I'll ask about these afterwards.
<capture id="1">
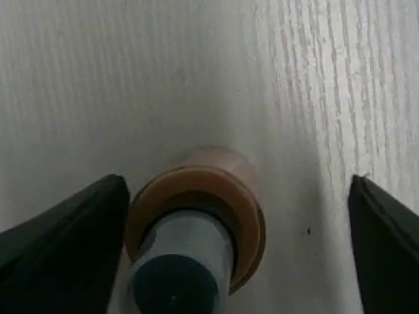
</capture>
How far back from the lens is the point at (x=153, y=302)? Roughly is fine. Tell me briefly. The depth of the point at (x=153, y=302) is 4 in.
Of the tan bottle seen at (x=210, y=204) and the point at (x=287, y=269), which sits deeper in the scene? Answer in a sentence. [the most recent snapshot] Measured from the camera, the farther of the tan bottle seen at (x=210, y=204) and the point at (x=287, y=269) is the point at (x=287, y=269).
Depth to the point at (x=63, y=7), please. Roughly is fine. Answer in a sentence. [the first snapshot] Relative to the camera, the point at (x=63, y=7) sits at a depth of 7 in.
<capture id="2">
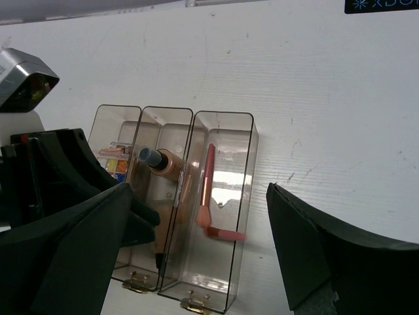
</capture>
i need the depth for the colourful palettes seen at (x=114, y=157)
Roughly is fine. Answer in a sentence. From the look of it, the colourful palettes seen at (x=114, y=157) are 15 in from the camera.
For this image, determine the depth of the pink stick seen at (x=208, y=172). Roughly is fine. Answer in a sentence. The z-distance from the camera to the pink stick seen at (x=208, y=172) is 14 in.
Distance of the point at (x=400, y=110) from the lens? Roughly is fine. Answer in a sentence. Seen from the camera, the point at (x=400, y=110) lies at a depth of 13 in.
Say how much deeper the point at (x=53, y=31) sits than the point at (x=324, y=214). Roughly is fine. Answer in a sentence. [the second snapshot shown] Along the optical axis, the point at (x=53, y=31) lies beyond the point at (x=324, y=214) by 18 in.
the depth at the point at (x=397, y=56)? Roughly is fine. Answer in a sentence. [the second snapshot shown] The camera is separated from the point at (x=397, y=56) by 13 in.
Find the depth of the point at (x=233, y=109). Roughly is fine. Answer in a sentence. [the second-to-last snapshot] The image puts the point at (x=233, y=109) at a depth of 7 in.
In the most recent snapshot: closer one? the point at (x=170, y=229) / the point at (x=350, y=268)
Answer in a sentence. The point at (x=170, y=229) and the point at (x=350, y=268) differ in depth, and the closer of them is the point at (x=350, y=268).
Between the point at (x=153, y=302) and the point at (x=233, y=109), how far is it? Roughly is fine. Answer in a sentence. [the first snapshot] The vector from the point at (x=233, y=109) to the point at (x=153, y=302) has a length of 4 in.
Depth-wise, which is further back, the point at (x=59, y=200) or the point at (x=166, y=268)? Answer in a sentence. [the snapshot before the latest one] Comparing the point at (x=59, y=200) with the point at (x=166, y=268), the object at greater depth is the point at (x=59, y=200).
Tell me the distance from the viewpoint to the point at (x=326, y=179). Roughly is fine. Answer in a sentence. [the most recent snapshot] Along the camera's viewing axis, the point at (x=326, y=179) is 13 in out.
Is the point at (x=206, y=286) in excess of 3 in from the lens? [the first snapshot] Yes.
